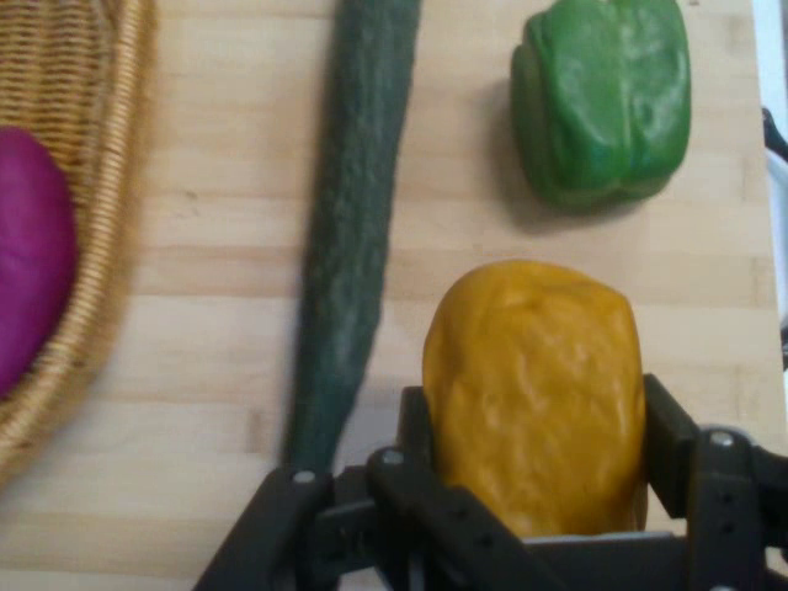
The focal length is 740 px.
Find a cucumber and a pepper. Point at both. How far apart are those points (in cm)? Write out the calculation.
Cucumber: at (351, 246), depth ≈ 33.0 cm
Pepper: at (603, 97), depth ≈ 29.5 cm
Difference across the image ≈ 11.6 cm
Depth difference = 33.0 − 29.5 = 3.5 cm
Total distance = √(difference across the image² + depth difference²) = √(11.6² + 3.5²) = 12.1 cm
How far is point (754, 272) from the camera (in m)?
0.34
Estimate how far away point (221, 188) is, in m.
0.36
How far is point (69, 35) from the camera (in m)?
0.37
